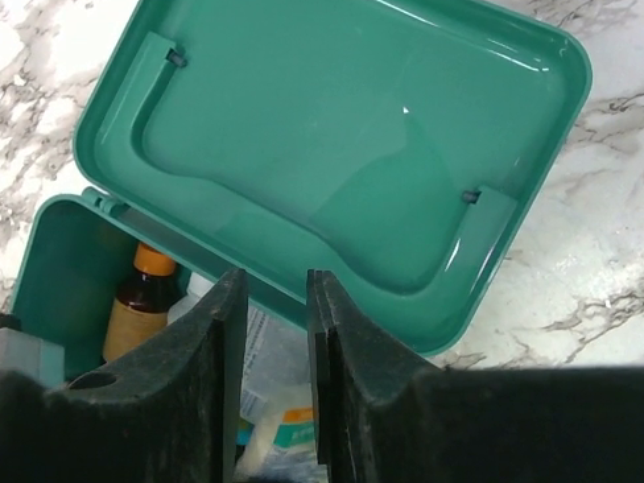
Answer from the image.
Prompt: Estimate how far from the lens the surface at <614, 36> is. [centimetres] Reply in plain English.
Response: The surface at <614, 36> sits 28.9 centimetres from the camera.

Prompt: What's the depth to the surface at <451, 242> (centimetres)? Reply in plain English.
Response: The surface at <451, 242> is at a depth of 24.3 centimetres.

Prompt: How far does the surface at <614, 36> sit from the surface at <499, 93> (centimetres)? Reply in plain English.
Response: The Euclidean distance from the surface at <499, 93> to the surface at <614, 36> measures 10.0 centimetres.

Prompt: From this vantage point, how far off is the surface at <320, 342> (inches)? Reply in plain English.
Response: The camera sees the surface at <320, 342> at a depth of 3.8 inches.

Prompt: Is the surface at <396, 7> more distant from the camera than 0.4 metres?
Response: No

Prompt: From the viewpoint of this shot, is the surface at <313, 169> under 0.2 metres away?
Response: No

